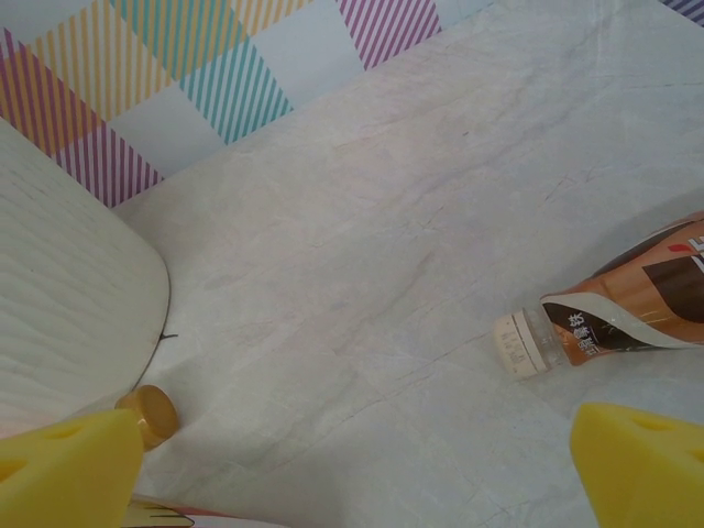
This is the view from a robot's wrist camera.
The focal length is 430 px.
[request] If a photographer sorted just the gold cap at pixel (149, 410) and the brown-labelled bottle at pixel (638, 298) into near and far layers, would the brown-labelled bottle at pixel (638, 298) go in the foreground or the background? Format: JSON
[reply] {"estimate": "the foreground"}
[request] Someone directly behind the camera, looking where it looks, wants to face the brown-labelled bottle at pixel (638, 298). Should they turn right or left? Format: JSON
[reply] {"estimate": "right"}
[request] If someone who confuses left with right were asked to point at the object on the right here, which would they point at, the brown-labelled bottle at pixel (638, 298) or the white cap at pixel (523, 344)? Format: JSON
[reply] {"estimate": "the white cap"}
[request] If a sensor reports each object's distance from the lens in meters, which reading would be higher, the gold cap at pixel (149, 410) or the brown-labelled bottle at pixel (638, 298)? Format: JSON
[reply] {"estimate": "the gold cap"}
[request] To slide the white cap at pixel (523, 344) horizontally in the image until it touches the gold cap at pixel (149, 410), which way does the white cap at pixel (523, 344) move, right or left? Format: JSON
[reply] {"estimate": "left"}
